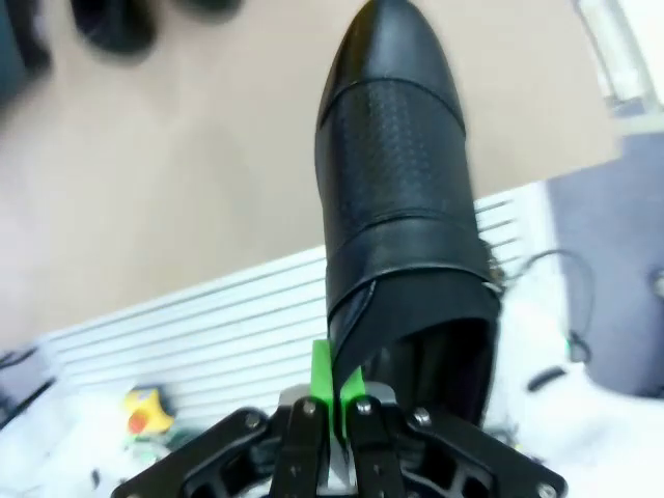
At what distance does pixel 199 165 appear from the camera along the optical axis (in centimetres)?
39.4

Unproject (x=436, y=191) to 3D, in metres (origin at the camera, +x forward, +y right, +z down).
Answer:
(0.129, 0.037, -0.023)

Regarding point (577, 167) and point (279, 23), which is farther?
point (577, 167)

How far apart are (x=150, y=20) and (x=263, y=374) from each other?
0.566m

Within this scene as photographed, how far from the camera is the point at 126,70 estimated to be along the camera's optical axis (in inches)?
14.28

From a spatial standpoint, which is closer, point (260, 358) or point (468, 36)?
point (468, 36)

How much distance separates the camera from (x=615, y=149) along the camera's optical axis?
35.8 centimetres

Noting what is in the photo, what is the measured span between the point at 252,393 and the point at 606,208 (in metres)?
1.421

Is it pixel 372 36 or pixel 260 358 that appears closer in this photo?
pixel 372 36

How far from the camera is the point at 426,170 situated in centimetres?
13.2

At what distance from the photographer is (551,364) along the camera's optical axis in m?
0.393

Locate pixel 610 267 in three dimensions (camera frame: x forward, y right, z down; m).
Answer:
(1.266, 1.161, 0.043)

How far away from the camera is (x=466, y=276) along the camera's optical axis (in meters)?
0.116

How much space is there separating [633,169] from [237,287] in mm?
1548

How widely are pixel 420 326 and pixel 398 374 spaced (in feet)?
0.189

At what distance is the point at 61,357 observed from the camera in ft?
2.177

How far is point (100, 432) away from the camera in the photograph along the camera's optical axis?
59.4 cm

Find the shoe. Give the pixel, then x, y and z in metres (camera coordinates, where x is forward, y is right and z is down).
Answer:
[399, 187], at (0.129, 0.024, -0.024)
